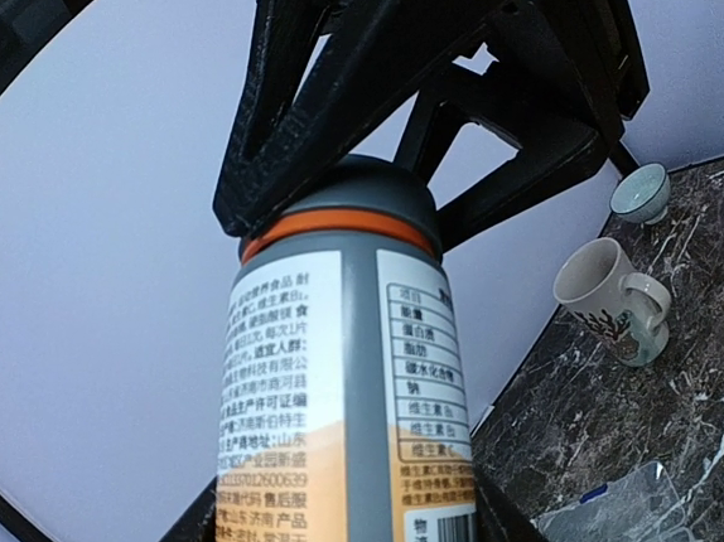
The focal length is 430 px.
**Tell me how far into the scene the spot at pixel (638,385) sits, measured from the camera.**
Approximately 41.2 centimetres.

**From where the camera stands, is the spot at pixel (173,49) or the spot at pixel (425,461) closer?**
The spot at pixel (425,461).

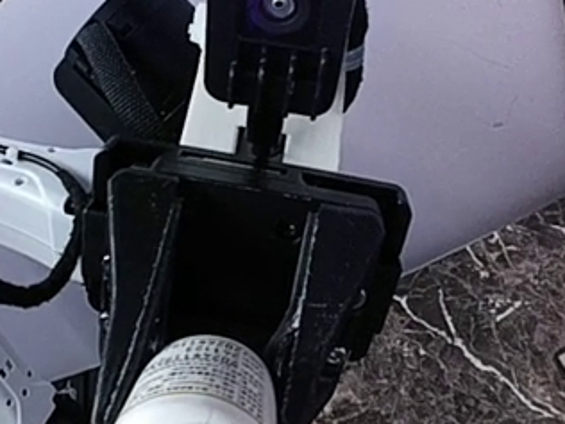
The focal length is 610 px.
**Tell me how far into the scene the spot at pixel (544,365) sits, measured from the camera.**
Approximately 56.8 centimetres.

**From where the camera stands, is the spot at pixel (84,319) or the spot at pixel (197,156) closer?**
The spot at pixel (197,156).

